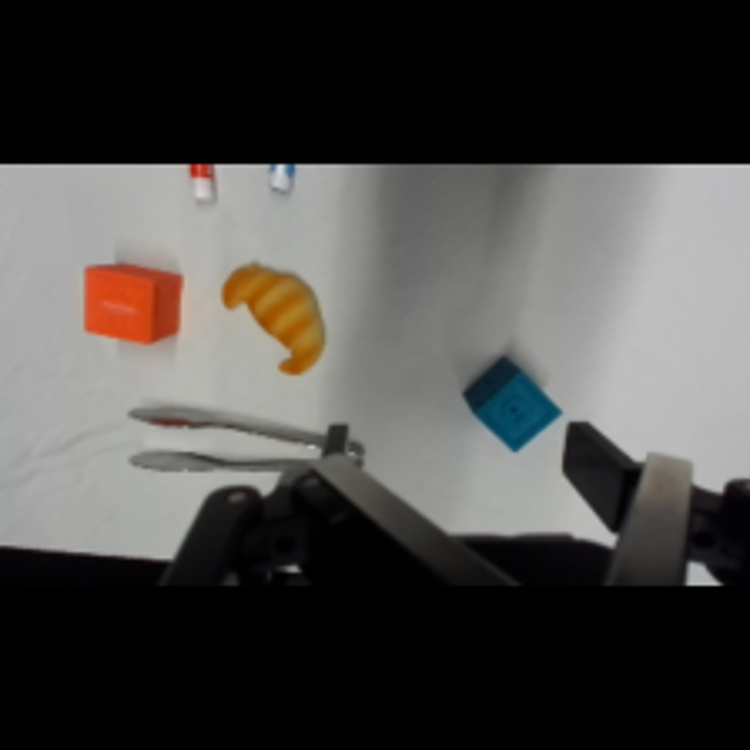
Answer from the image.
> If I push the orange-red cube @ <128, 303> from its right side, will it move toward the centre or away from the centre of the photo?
Away from the centre
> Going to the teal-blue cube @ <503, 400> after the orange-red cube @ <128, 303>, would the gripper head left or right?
Right
